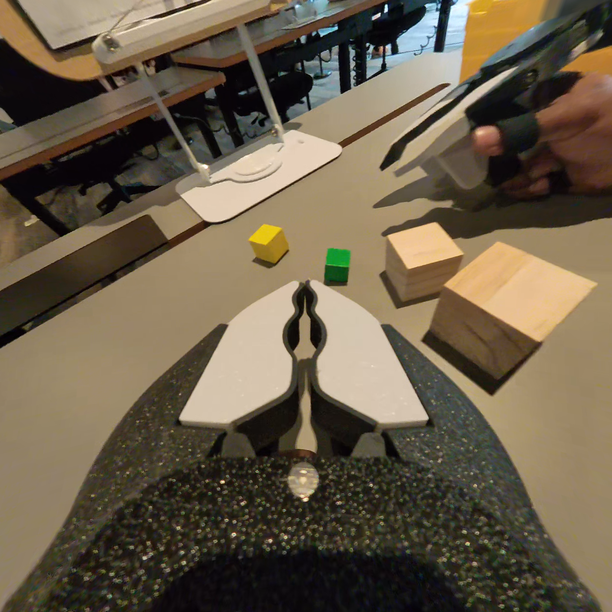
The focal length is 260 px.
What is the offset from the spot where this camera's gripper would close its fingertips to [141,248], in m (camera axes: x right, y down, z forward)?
(-0.205, -0.062, 0.177)

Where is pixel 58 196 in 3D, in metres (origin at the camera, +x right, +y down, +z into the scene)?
(-2.514, -1.109, 2.608)

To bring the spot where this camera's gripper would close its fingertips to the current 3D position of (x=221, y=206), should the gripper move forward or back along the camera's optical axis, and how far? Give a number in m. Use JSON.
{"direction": "forward", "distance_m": 0.195}

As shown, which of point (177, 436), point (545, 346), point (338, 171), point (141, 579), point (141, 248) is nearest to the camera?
point (141, 579)

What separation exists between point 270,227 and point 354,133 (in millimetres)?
270

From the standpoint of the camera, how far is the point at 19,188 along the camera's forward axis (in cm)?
116.6

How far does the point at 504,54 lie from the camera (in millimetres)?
197

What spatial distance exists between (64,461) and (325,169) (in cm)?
39.4

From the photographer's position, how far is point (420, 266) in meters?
0.175

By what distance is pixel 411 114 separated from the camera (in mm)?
404

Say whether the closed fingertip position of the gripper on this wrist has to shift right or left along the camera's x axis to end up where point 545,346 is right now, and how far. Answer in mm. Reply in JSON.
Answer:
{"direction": "right", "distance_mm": 155}

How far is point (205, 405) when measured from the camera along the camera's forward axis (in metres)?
0.068

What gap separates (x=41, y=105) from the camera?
2013 millimetres

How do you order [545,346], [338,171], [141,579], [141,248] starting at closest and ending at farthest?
[141,579] < [545,346] < [141,248] < [338,171]

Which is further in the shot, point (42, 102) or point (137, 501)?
point (42, 102)

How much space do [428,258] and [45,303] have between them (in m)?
0.397

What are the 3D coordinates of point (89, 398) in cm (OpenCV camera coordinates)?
(-17.3, 7.4, 20.6)

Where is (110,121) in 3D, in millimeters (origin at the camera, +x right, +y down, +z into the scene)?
(-849, -802, 1116)

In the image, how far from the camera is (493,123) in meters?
0.182

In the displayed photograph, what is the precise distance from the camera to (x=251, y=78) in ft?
4.534

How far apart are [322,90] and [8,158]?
10.417 feet

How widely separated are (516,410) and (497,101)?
19.8 cm

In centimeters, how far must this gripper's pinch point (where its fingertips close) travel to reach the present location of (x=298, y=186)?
24.4

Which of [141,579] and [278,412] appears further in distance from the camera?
[278,412]

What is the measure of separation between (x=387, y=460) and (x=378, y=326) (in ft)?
0.164

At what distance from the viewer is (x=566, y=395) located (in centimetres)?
14.7
